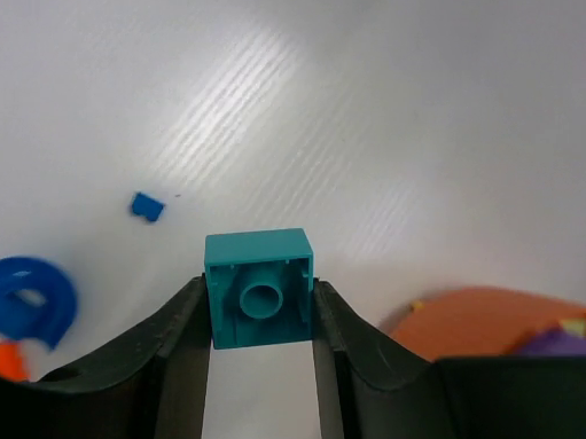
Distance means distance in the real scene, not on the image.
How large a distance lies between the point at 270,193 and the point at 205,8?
0.102 m

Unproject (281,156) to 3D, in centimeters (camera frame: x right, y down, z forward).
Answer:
(-0.6, -3.5, 25.1)

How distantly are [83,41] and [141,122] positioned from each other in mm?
46

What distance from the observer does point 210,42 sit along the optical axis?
0.237 m

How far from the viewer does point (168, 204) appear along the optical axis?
235 mm

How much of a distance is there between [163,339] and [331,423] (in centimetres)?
3.9

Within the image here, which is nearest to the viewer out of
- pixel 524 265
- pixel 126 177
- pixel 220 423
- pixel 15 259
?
pixel 15 259

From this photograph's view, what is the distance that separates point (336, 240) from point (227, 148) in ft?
0.266

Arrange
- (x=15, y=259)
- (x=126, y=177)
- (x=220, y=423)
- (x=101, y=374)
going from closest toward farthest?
(x=101, y=374), (x=15, y=259), (x=126, y=177), (x=220, y=423)

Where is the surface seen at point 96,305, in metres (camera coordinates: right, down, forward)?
(-0.101, 0.044, 0.228)

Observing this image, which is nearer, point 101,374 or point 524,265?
point 101,374

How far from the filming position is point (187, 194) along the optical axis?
0.238m

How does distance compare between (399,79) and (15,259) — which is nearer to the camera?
(15,259)

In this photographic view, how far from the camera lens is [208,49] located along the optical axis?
23.7cm

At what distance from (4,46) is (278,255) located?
7.01 inches

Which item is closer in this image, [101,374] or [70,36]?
[101,374]

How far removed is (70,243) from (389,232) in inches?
6.96

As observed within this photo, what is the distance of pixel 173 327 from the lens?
0.100m

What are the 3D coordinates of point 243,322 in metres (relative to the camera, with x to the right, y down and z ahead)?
(-0.016, 0.034, 0.146)

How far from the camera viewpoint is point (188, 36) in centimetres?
23.4

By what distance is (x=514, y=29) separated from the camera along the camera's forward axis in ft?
0.944

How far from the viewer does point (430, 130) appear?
275mm

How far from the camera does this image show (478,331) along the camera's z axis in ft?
0.665
